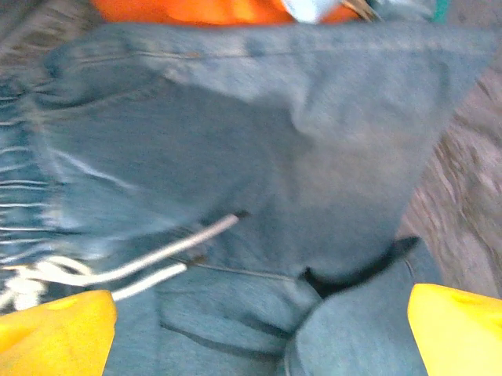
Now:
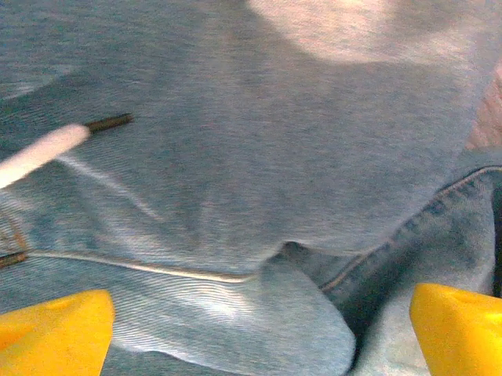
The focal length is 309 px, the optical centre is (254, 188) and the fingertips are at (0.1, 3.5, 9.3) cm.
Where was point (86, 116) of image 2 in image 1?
[233, 210]
